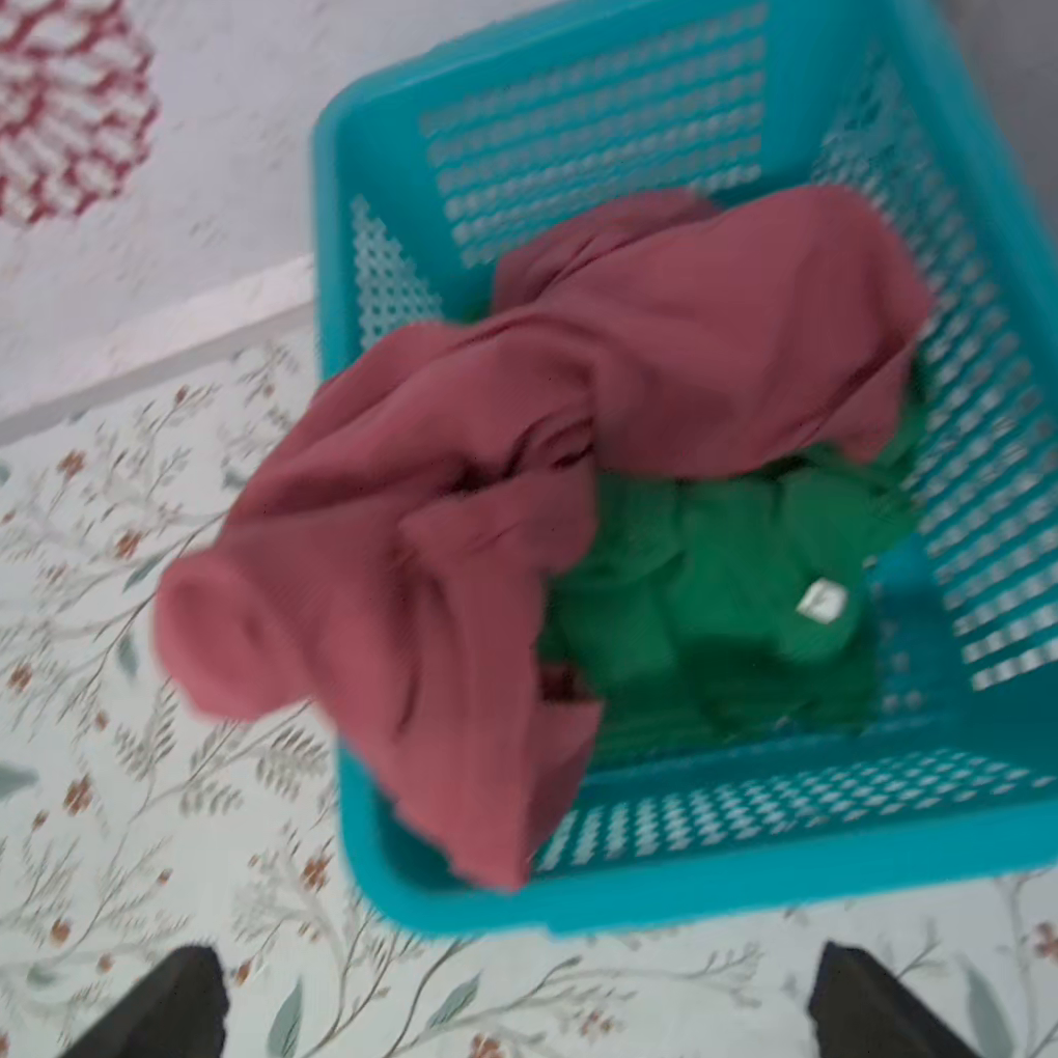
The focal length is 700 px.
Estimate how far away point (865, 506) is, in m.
0.280
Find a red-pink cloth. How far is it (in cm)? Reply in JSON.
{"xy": [691, 341], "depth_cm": 25.9}
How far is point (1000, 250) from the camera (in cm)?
24.1
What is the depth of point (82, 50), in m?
0.324
